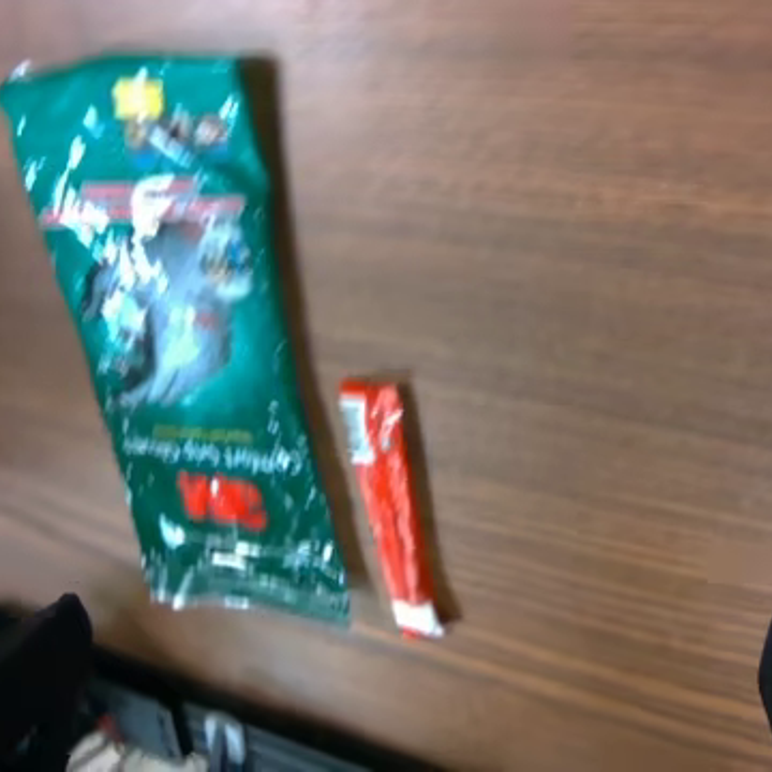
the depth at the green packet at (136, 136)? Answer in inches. Approximately 11.6 inches
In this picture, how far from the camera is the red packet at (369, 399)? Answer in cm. Approximately 32.5 centimetres
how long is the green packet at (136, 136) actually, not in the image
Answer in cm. Approximately 29.3 centimetres
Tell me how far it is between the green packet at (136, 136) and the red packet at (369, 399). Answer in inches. Approximately 6.0 inches
